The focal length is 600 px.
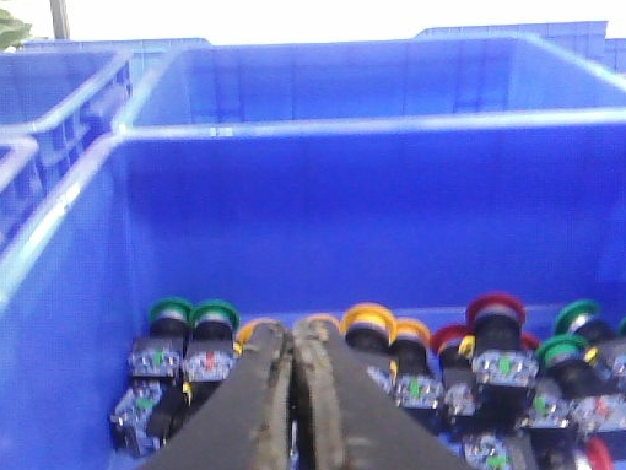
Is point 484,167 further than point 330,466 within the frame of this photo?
Yes

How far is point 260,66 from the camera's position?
28.02 inches

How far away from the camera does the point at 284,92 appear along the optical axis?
2.385ft

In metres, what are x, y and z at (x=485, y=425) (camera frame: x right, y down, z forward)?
(0.106, 0.117, 0.379)

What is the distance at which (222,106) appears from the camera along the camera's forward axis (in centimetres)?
72.4

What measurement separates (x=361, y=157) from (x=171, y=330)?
0.19 m

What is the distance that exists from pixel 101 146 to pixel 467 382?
0.29 meters

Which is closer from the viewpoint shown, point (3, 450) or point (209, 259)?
point (3, 450)

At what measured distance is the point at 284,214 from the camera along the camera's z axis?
45.4 cm

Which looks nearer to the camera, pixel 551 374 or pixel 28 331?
pixel 28 331

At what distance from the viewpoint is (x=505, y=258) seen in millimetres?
486

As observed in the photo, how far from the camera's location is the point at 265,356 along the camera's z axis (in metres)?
0.10

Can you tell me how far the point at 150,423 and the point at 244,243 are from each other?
0.15 meters

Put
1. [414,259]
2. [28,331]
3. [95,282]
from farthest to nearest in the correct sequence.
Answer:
1. [414,259]
2. [95,282]
3. [28,331]

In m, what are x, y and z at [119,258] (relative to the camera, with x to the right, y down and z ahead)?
(-0.132, 0.016, 0.408)

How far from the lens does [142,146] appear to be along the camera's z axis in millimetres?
419

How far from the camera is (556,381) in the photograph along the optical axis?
1.321 feet

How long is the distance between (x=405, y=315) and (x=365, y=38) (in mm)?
371

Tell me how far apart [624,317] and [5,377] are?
44.5cm

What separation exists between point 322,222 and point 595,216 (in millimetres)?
210

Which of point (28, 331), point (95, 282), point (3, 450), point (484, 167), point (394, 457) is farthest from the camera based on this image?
point (484, 167)

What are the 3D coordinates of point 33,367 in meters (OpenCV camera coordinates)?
(-0.126, 0.060, 0.270)

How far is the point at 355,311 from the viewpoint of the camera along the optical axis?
1.368ft
